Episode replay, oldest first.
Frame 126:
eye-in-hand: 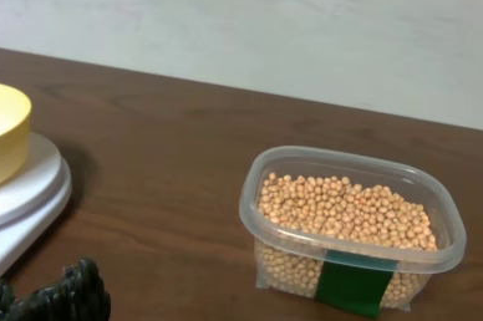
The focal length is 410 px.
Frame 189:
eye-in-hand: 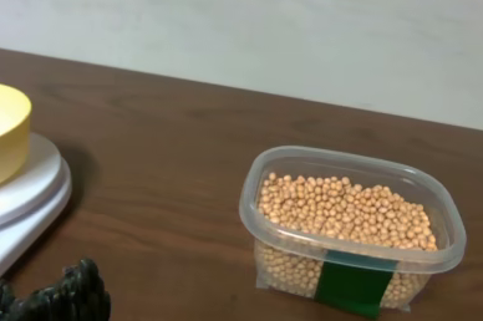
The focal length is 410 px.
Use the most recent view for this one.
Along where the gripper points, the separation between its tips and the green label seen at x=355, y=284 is 144 mm.
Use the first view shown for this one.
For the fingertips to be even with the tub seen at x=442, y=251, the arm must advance 140 mm.
